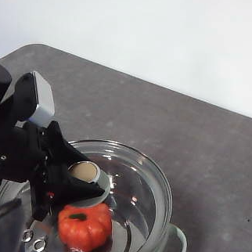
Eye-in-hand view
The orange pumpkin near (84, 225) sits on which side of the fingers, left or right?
left
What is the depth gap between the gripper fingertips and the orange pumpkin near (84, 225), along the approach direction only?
about 306mm
